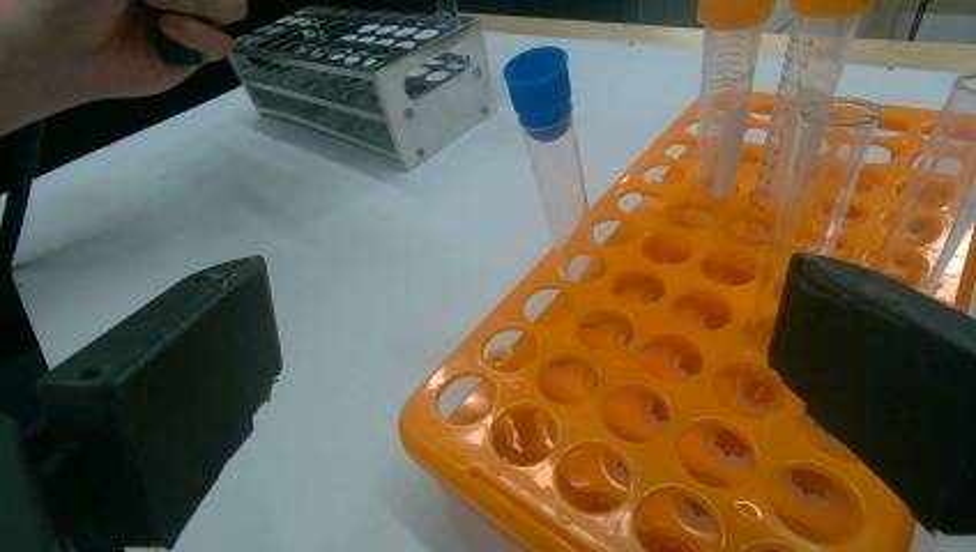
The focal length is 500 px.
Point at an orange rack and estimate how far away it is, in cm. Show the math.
Pixel: (608, 422)
Endpoints: (412, 457), (762, 340)
Size in the image = √((762 - 412)² + (457 - 340)²) = 369 px
Real size ≈ 10.9 cm
Depth = focal length · real size / size in the image = 500 · 10.9 / 369 = 14.8 cm
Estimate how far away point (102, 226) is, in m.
0.398
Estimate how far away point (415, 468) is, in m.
0.194
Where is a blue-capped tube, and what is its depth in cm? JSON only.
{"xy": [537, 72], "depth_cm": 12.8}
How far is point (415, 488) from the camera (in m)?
0.188
